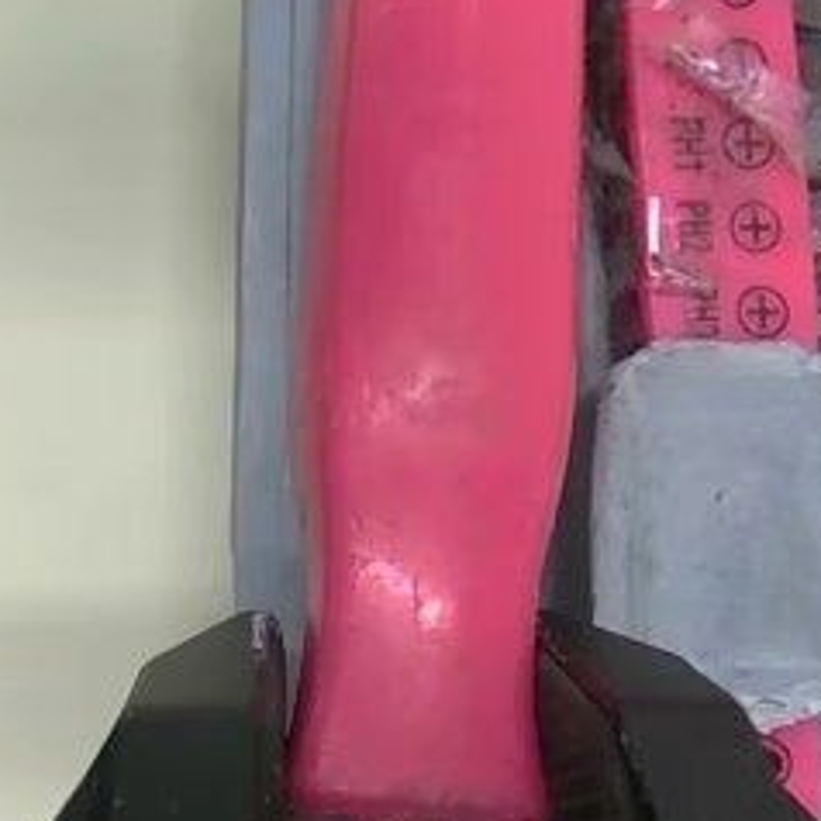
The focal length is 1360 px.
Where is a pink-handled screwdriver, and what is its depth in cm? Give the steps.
Pixel: (450, 98)
Endpoints: (308, 558), (539, 566)
Apparent size = √((539 - 308)² + (566 - 558)²) = 231 px
Physical size ≈ 1.6 cm
Distance = focal length · physical size / apparent size = 1360 · 1.6 / 231 = 9.4 cm
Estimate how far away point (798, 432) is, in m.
0.11
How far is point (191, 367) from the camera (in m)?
0.13
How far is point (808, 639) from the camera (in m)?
0.11
